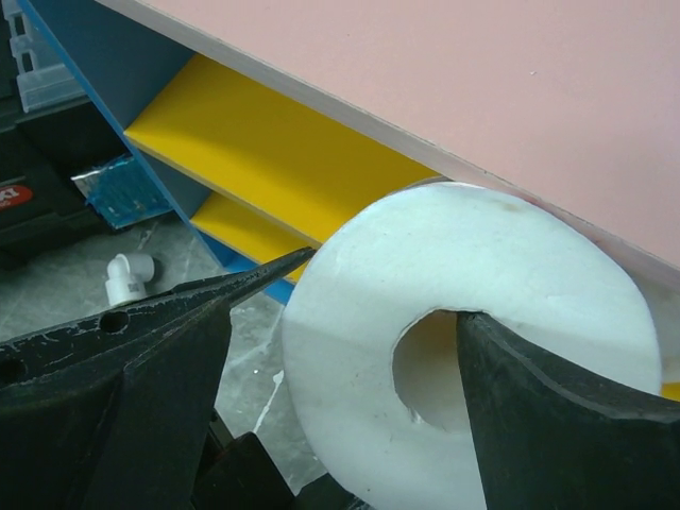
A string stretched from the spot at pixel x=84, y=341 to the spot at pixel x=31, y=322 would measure 46 cm.
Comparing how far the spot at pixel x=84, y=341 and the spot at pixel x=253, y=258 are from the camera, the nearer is the spot at pixel x=84, y=341.
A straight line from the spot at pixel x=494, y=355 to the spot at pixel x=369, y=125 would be 8 cm long.
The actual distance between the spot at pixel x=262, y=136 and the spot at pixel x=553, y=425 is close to 25 cm.
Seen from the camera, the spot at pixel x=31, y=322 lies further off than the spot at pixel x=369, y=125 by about 39 cm.
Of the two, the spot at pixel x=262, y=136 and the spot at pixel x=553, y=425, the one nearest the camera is the spot at pixel x=553, y=425.
